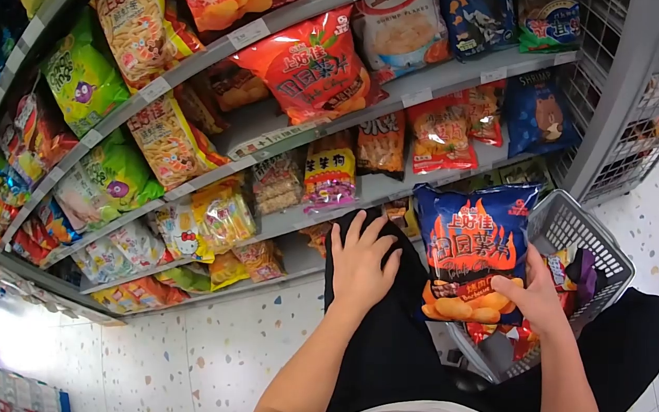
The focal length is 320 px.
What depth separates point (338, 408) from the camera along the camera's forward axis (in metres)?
0.46

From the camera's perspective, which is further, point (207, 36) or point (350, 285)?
point (350, 285)

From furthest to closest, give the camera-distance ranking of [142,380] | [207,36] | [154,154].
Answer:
[142,380] > [154,154] > [207,36]

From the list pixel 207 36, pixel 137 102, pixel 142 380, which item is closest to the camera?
pixel 207 36

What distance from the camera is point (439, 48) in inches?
18.94

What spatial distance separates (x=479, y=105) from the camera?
2.051 feet

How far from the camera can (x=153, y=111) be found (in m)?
0.49

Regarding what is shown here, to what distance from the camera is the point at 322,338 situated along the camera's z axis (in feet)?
1.37

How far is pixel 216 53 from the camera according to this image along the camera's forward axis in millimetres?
384

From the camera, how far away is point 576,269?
65.6 cm

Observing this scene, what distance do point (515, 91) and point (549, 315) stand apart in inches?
18.49

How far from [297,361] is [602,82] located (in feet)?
2.36

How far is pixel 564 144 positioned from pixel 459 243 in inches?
18.20

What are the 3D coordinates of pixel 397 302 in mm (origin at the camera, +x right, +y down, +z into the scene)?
(104, 154, 489)

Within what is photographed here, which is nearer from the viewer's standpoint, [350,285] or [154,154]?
[350,285]

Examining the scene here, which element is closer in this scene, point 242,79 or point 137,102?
point 137,102

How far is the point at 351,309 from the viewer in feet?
1.44

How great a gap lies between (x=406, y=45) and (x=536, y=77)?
1.041 ft

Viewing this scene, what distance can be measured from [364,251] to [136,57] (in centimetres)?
43.8

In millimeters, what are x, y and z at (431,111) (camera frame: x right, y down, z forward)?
(214, -203, 644)

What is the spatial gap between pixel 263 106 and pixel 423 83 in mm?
320

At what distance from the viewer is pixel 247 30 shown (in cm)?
36.5

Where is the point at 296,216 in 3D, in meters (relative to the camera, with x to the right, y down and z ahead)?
(-0.079, 0.025, 0.766)
